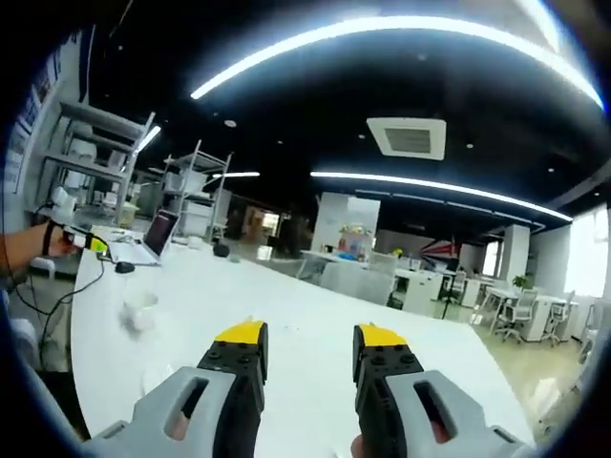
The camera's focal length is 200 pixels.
The table seen at (305, 297) is at a depth of 0.91 m.
The distance separating the table seen at (305, 297) and the point at (161, 235) is roughly 0.78 m.
From the camera's viewpoint, the farther of the point at (318, 386) and the point at (161, 235) is the point at (161, 235).
